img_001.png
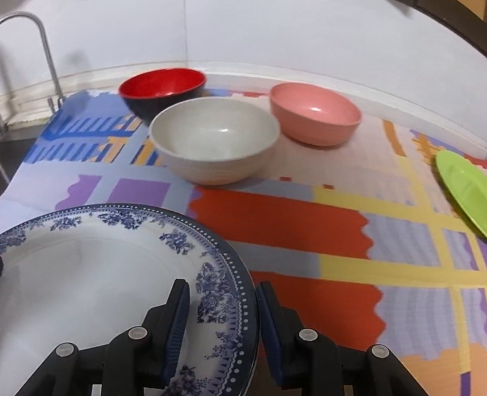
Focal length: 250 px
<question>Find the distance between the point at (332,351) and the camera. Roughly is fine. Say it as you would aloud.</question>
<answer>Seven centimetres.</answer>
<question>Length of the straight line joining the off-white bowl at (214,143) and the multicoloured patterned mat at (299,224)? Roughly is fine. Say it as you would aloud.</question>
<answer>Thirteen centimetres.</answer>
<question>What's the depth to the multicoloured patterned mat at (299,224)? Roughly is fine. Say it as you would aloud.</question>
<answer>Twenty-two centimetres.</answer>
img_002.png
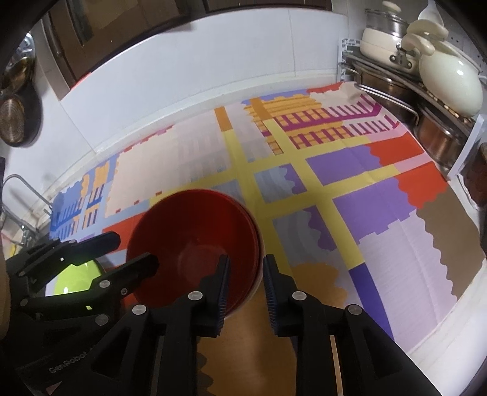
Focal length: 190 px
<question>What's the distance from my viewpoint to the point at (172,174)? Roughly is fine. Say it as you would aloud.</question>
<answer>Thirty-one centimetres.</answer>
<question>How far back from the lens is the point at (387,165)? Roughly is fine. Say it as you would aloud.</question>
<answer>Twenty-four centimetres.</answer>
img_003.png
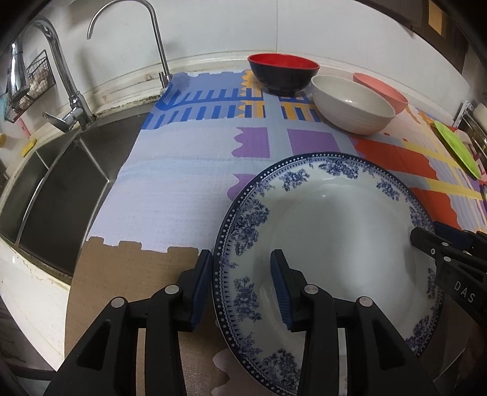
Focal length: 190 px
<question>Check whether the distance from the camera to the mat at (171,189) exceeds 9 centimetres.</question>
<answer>Yes.</answer>
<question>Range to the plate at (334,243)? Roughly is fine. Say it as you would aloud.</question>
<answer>Twelve centimetres.</answer>
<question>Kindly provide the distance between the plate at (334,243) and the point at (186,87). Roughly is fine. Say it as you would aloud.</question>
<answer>Thirty-six centimetres.</answer>
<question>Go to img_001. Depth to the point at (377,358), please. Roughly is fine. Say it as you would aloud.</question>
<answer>Six centimetres.</answer>
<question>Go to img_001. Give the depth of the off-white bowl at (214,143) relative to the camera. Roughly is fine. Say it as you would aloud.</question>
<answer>Twenty-eight centimetres.</answer>
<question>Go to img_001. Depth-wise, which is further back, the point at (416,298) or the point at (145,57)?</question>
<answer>The point at (145,57).</answer>
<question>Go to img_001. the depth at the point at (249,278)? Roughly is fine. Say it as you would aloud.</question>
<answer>Twelve centimetres.</answer>
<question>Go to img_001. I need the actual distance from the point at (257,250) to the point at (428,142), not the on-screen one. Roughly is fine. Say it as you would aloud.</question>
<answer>Forty-one centimetres.</answer>
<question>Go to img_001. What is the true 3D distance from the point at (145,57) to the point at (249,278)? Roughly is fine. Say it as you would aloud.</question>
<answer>Forty-two centimetres.</answer>
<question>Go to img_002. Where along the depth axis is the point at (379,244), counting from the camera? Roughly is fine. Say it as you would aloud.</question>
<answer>Eighteen centimetres.</answer>
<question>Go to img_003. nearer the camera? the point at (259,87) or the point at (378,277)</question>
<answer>The point at (378,277).</answer>
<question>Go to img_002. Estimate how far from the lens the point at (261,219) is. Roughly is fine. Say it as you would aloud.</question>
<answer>Twenty-three centimetres.</answer>
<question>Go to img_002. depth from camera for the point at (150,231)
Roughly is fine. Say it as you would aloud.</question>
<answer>Sixteen centimetres.</answer>
